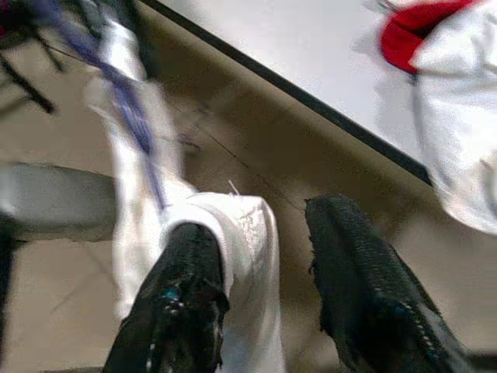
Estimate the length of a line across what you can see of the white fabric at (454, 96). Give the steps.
Actual size ≈ 18.1 cm
Edges: (454, 15), (454, 217)
Size in the image = 217 - 15 = 202 px
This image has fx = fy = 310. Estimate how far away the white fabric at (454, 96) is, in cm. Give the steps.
Depth = focal length · actual size / size in the image = 310 · 18.1 / 202 = 27.8 cm
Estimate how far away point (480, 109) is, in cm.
23.8
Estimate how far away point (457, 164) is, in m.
0.24
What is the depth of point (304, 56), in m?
0.33
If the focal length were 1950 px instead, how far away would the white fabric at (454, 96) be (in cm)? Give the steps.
Depth = focal length · actual size / size in the image = 1950 · 18.1 / 202 = 174.7 cm
